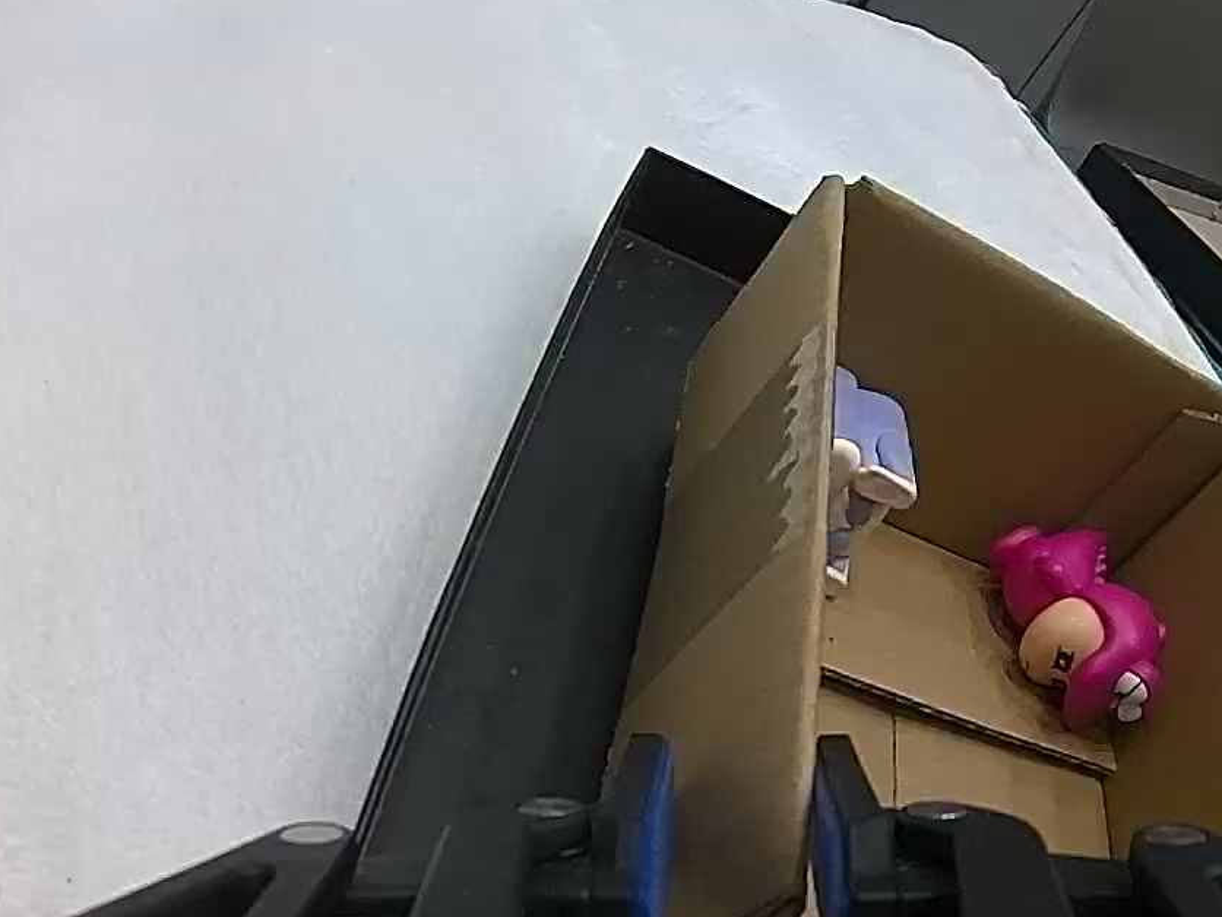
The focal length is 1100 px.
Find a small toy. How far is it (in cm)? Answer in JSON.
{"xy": [1092, 638], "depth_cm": 28.5}
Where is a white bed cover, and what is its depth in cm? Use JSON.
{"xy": [85, 249], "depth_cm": 26.3}
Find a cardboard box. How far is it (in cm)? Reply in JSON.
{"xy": [1044, 414], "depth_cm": 30.1}
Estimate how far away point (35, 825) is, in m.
0.169
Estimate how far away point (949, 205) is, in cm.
53.0
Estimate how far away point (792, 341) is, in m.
0.215
